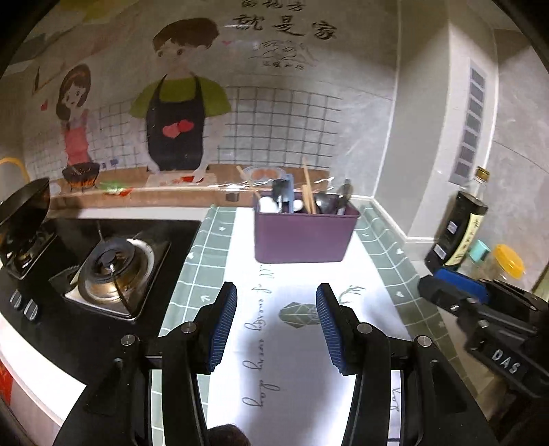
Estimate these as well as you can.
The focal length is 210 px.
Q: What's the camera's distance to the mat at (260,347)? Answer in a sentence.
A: The range from the camera to the mat at (260,347) is 0.252 meters.
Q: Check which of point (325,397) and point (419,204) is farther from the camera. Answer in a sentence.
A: Comparing how far point (325,397) and point (419,204) are from the camera, the farther is point (419,204).
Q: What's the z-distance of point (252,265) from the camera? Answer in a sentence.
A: Relative to the camera, point (252,265) sits at a depth of 0.384 meters.
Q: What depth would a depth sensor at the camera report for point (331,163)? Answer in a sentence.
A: Seen from the camera, point (331,163) lies at a depth of 0.506 meters.
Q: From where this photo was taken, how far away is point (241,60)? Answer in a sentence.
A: Judging by eye, point (241,60) is 0.351 meters from the camera.
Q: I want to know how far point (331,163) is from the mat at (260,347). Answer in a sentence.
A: The segment joining point (331,163) and the mat at (260,347) has a length of 0.446 meters.
